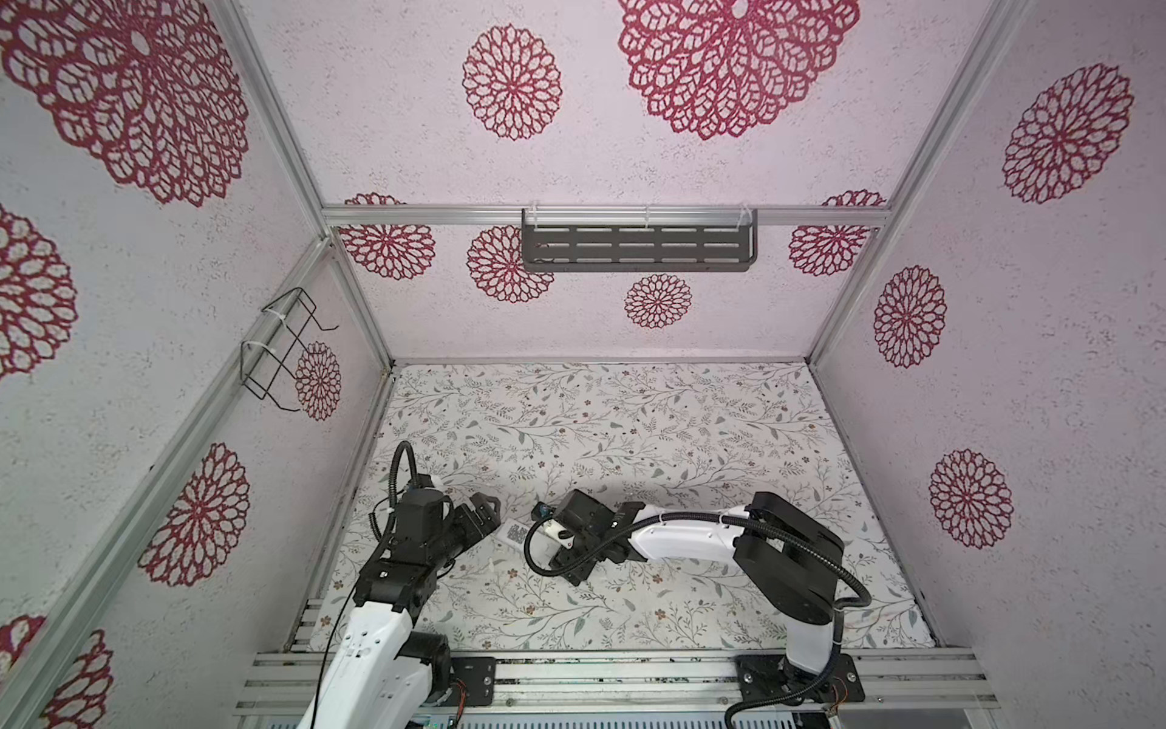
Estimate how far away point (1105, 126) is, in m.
0.584
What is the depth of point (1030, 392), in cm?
68.5
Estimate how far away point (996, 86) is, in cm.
73.9
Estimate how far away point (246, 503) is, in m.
0.762
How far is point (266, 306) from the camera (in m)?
0.799
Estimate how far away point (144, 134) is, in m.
0.579
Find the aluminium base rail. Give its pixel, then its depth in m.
(618, 683), 0.764 m
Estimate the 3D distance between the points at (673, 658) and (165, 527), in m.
0.795
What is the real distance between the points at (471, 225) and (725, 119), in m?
0.541
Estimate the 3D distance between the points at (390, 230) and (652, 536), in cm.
84.4
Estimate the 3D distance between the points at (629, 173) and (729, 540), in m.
0.729
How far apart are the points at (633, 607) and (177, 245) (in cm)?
90.9
